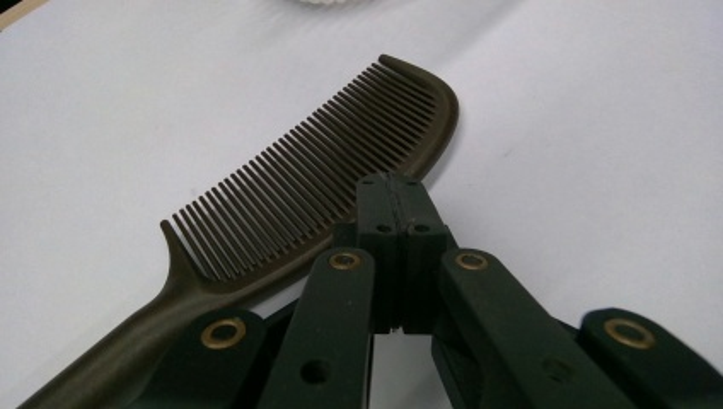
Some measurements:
**Question:** I want the one farther from the camera, the point at x=503, y=40 or the point at x=718, y=172.
**Answer:** The point at x=503, y=40

**Question:** What's the depth to the point at x=0, y=236?
**Answer:** 0.149 m

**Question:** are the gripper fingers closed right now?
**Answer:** yes, they're closed

**Question:** What's the distance to the comb near x=324, y=183 from the camera position?
**Answer:** 0.108 m

**Question:** Depth ordering question: the point at x=109, y=34 in front of the point at x=642, y=97 relative to the camera?
**Answer:** No

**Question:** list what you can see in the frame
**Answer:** A dark brown comb with a handle on a white surface, the black gripper, and part of something whitish at the top edge.

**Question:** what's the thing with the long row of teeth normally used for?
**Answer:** It's used for combing and detangling hair.

